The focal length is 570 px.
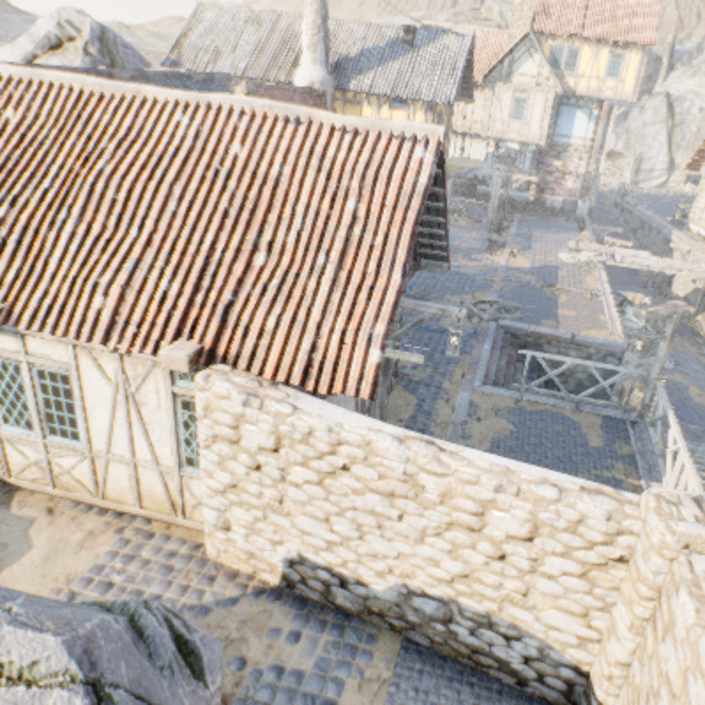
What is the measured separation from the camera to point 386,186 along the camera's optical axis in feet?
27.2

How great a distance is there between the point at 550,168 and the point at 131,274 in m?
32.0

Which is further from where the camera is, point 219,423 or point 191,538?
point 191,538

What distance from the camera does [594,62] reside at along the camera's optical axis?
30.8 metres

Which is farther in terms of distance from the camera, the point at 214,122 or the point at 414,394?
the point at 414,394

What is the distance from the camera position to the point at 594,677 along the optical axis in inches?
238

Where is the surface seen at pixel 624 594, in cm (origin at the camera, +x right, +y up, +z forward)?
(282, -250, 548)

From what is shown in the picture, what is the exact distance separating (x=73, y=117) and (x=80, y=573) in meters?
6.99

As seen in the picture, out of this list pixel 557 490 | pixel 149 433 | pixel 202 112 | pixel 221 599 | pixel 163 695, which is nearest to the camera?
pixel 163 695

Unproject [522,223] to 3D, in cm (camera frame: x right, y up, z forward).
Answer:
(977, 735, 3105)

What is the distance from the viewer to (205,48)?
27.4 meters

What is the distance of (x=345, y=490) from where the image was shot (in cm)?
698

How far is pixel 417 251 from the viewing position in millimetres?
11908

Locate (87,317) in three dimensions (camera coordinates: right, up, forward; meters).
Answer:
(-3.54, 0.49, 8.40)

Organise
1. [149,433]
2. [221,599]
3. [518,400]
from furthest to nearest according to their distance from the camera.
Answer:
[518,400] > [149,433] > [221,599]

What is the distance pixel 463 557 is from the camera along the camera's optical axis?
6.52m

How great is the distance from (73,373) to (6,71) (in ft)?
18.2

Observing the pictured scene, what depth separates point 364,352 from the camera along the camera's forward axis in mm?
7407

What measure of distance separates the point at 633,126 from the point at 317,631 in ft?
234

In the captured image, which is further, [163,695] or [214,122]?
[214,122]

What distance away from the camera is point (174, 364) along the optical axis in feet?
25.3

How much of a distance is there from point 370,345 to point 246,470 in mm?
2282

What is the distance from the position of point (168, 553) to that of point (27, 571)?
176 centimetres
